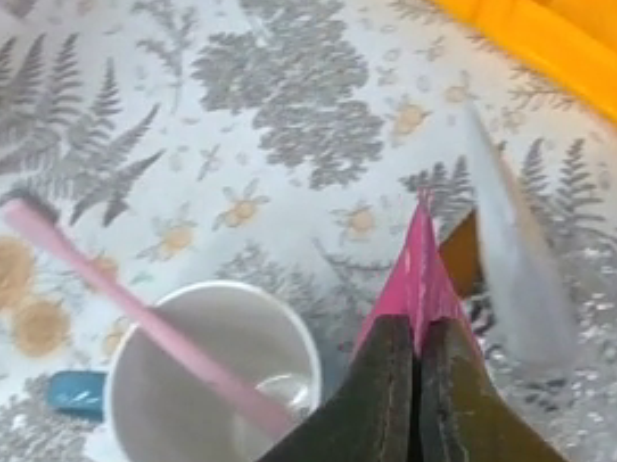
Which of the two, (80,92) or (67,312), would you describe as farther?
(80,92)

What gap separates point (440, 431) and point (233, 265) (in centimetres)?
40.5

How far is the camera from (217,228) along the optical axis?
508mm

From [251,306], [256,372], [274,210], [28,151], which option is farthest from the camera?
[28,151]

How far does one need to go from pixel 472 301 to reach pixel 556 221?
0.096 meters

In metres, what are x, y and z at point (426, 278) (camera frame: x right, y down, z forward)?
(0.017, 0.007, 0.138)

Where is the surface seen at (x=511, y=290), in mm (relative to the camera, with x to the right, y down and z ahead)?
(67, 19, 318)

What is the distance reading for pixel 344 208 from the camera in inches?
19.40

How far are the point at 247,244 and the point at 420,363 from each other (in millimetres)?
381

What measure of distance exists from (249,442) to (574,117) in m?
0.220

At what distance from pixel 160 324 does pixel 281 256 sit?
0.407 ft

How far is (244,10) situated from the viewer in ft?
1.793

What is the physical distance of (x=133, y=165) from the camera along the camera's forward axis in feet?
1.749

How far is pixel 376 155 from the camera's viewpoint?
0.497 m

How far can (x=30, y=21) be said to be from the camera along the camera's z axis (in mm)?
582

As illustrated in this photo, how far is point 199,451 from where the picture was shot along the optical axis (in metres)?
0.396

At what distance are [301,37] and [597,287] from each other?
0.681 ft

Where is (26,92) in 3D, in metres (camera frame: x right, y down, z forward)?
(-0.154, -0.077, 0.567)

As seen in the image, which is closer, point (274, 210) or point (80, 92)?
point (274, 210)

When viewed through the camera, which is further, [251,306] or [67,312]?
[67,312]

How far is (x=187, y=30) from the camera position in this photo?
552 millimetres

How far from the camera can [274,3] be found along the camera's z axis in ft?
1.783

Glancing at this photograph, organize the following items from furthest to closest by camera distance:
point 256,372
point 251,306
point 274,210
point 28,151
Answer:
point 28,151 > point 274,210 > point 256,372 > point 251,306
